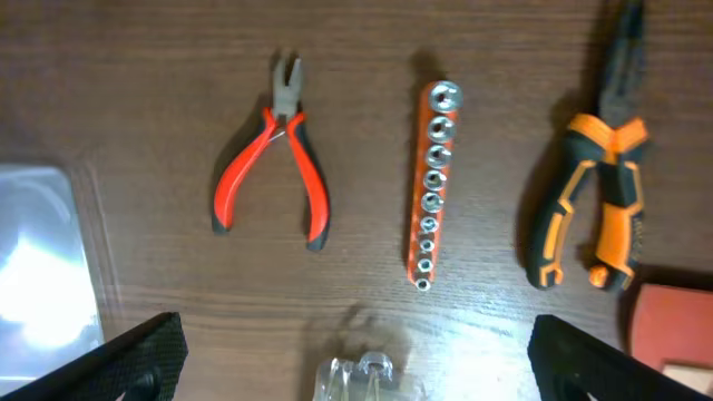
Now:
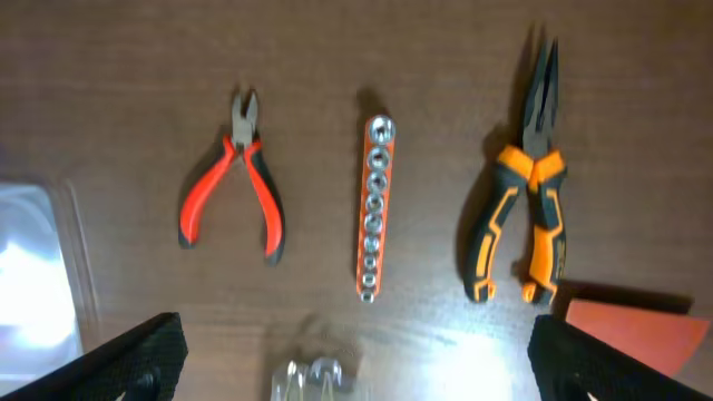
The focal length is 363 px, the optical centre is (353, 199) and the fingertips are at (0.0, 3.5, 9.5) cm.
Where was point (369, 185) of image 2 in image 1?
[428, 160]
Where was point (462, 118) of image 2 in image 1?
[529, 83]
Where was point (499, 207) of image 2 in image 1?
[572, 182]
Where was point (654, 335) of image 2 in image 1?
out of view
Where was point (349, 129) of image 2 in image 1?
[403, 97]
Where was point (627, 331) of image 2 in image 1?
[705, 318]
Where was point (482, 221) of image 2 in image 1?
[550, 197]
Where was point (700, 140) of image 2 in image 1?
out of view
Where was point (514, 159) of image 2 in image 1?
[589, 128]
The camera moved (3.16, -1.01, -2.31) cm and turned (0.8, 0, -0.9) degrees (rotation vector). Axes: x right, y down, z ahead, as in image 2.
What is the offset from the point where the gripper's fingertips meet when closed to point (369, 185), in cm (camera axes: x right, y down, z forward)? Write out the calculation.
Match in image 1: (428, 160)
Lens distortion: small
With the camera's turn undone = (428, 160) rotated by (-0.8, 0, 0.9) degrees = (428, 166)
Shift in x = 428 − 369 = 59 px
Pixels from centre = 428 − 353 = 75 px
Depth = (focal length × move right − pixels from centre × move ahead) ÷ shift = (363 × 3.16 − 75 × (-2.31)) ÷ 59 = (1147.08 − (-173.25)) ÷ 59 = 1320.33 ÷ 59 = 22.4 cm
Right of the camera = (x − centre x) × depth ÷ focal length = (369 − 353) × 22.4 ÷ 363 = 1.0 cm
Down from the camera = (y − centre y) × depth ÷ focal length = (185 − 199) × 22.4 ÷ 363 = -0.9 cm
Offset = (right, down, depth) − fingertips = (1.0, -0.9, 22.4) − (0.0, 3.5, 9.5) = (1.0, -4.4, 12.9) cm
Is that point where the fingertips would close? no
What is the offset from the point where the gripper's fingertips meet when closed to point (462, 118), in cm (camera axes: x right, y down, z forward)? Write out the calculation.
Match in image 1: (529, 83)
Lens distortion: small
With the camera's turn undone = (529, 83) rotated by (-0.8, 0, 0.9) degrees = (530, 91)
Shift in x = 530 − 462 = 68 px
Pixels from centre = 530 − 353 = 177 px
Depth = (focal length × move right − pixels from centre × move ahead) ÷ shift = (363 × 3.16 − 177 × (-2.31)) ÷ 68 = (1147.08 − (-408.87)) ÷ 68 = 1555.95 ÷ 68 = 22.9 cm
Right of the camera = (x − centre x) × depth ÷ focal length = (462 − 353) × 22.9 ÷ 363 = 6.9 cm
Down from the camera = (y − centre y) × depth ÷ focal length = (118 − 199) × 22.9 ÷ 363 = -5.1 cm
Offset = (right, down, depth) − fingertips = (6.9, -5.1, 22.9) − (0.0, 3.5, 9.5) = (6.9, -8.6, 13.4) cm
Is that point where the fingertips would close? no
